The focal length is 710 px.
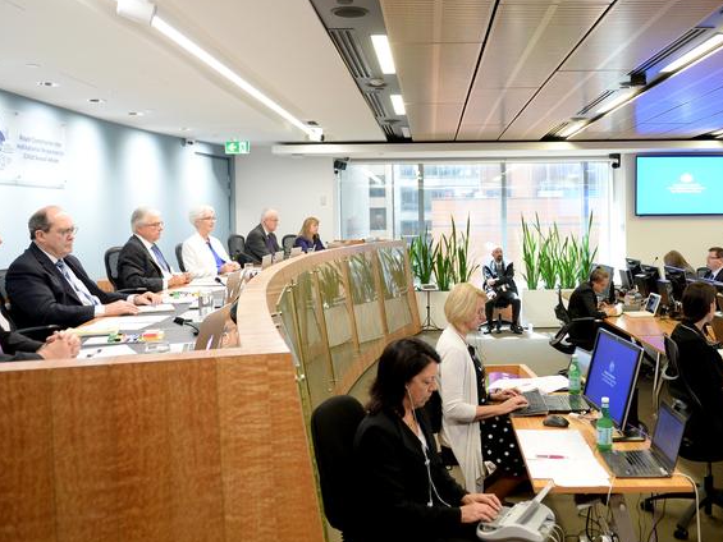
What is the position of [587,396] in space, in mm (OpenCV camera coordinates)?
(1126, 626, 3516)

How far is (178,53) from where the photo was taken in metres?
5.46

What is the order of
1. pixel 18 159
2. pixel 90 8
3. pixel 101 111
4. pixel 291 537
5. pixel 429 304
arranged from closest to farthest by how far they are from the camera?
pixel 291 537 < pixel 90 8 < pixel 18 159 < pixel 101 111 < pixel 429 304

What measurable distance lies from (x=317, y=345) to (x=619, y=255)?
31.7ft

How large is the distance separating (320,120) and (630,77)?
4.43 metres

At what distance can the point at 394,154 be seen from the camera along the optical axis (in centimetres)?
1273

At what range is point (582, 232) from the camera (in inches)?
550

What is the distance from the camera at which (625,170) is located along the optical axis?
13047 mm

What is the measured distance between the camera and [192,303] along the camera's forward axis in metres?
4.90

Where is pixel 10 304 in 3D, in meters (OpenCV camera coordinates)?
(-2.09, 0.20, 4.25)

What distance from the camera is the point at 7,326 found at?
18.3 ft

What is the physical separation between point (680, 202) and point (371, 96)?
7.53m

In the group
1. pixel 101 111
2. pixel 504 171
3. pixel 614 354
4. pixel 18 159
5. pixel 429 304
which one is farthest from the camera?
pixel 504 171

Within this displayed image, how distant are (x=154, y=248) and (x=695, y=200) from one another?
34.3 ft

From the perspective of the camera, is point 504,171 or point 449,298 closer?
point 449,298

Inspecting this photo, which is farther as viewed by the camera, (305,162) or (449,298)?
(305,162)

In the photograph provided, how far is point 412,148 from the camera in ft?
40.3

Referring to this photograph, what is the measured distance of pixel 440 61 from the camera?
5992 millimetres

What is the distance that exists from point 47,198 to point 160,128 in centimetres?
274

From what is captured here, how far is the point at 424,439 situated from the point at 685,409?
2.07 metres

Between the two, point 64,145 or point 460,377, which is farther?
point 64,145

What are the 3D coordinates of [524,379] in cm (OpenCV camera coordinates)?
(99, 66, 432)

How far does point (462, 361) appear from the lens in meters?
3.56
